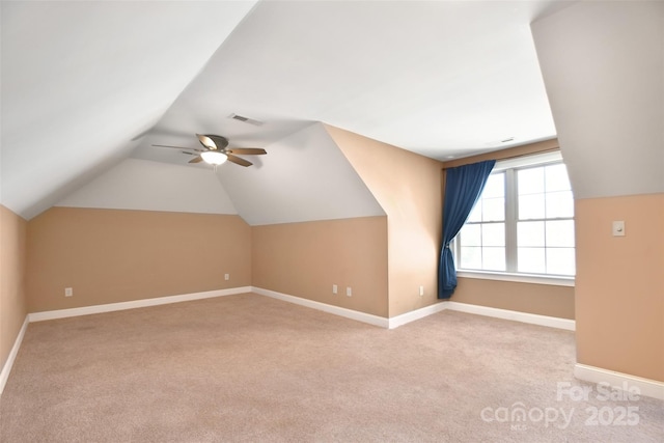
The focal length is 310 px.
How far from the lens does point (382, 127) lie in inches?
137

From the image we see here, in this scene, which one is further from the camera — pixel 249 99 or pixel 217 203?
pixel 217 203

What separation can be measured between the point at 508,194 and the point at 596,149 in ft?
7.12

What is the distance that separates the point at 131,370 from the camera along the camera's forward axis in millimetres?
2750

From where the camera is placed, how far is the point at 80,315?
464cm

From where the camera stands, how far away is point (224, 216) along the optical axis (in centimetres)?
632

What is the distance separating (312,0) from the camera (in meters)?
1.57

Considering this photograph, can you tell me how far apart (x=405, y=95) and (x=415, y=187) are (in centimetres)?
202

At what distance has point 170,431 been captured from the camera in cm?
191

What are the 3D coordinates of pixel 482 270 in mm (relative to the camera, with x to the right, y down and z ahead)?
(2273, 734, 4641)

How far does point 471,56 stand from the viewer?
2.10 metres

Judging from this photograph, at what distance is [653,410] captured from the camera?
2102mm

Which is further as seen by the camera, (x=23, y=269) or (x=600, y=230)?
(x=23, y=269)

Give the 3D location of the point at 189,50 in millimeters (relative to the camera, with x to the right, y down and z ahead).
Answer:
(-784, -940, 1692)

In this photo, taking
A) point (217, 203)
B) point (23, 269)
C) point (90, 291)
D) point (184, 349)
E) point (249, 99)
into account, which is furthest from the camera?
point (217, 203)

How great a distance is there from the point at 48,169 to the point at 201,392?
2158mm

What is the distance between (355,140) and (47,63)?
2969 mm

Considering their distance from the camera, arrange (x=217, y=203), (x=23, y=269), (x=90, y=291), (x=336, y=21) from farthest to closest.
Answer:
(x=217, y=203), (x=90, y=291), (x=23, y=269), (x=336, y=21)

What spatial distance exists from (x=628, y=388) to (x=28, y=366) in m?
5.07

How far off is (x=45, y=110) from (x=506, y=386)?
11.2ft

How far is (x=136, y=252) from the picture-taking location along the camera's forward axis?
5.28m

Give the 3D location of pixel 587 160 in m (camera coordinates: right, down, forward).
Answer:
(1.98, -0.47, 2.39)

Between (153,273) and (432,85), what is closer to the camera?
(432,85)
